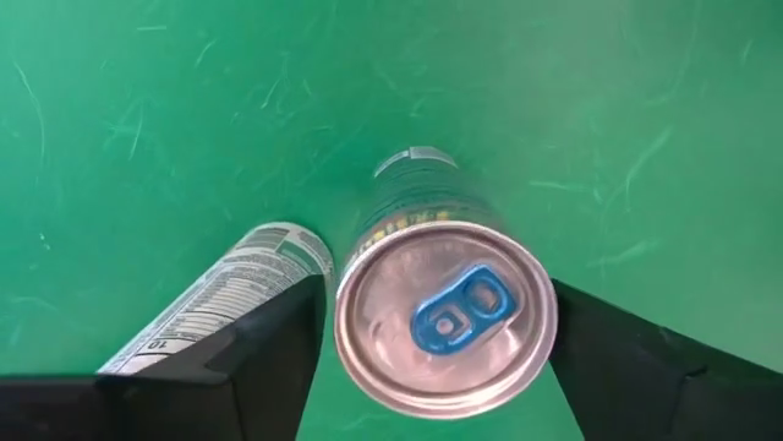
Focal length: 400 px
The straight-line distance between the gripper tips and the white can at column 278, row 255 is 9.4 centimetres.
